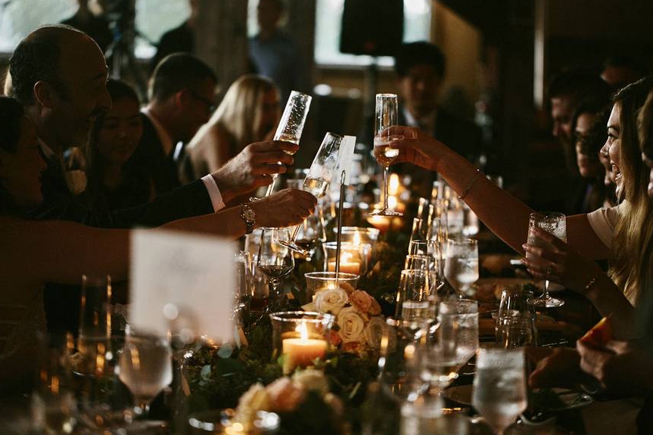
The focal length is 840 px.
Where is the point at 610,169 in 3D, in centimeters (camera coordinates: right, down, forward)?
(104, -18, 304)

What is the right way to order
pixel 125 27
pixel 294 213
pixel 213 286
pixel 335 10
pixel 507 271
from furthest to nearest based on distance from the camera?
1. pixel 335 10
2. pixel 125 27
3. pixel 507 271
4. pixel 294 213
5. pixel 213 286

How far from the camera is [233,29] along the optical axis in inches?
259

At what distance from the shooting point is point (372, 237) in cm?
276

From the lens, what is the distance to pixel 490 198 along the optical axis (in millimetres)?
2695

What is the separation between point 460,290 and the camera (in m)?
2.49

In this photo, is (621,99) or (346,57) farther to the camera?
(346,57)

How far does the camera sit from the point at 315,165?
2329 mm

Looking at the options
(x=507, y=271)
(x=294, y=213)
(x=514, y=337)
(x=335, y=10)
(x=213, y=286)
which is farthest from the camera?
(x=335, y=10)

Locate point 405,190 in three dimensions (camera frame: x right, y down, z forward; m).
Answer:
(0.44, -0.15, 4.71)

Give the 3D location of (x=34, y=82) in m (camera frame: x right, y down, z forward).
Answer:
(-0.90, -0.41, 2.60)

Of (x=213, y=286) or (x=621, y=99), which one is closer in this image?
(x=213, y=286)

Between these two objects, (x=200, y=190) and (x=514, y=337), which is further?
(x=200, y=190)

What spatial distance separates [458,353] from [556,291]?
1.52m

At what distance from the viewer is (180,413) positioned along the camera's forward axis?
4.83 ft

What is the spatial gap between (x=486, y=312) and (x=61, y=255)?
118 cm

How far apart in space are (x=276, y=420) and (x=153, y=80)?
12.7 feet

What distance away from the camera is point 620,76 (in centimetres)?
507

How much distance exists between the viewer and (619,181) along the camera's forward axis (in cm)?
269

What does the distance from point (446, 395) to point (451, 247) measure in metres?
0.83

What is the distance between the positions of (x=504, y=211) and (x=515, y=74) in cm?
655

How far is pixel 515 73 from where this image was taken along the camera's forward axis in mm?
8937

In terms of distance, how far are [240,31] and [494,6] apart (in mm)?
2910
